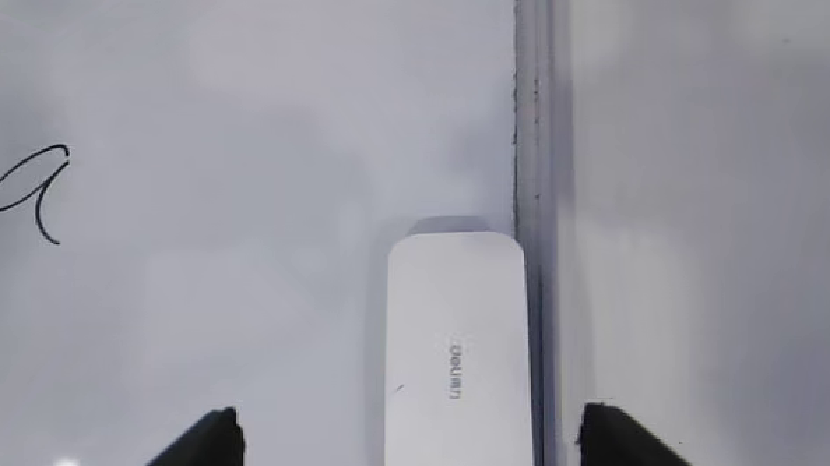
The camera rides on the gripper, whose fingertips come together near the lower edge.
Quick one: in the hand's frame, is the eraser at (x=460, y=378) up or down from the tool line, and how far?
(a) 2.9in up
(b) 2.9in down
(b)
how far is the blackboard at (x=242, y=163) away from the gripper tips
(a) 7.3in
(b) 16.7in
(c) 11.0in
(c)
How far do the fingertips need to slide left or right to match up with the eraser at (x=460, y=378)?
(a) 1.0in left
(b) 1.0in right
(b)
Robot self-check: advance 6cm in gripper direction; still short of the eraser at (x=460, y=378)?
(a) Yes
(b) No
(a)
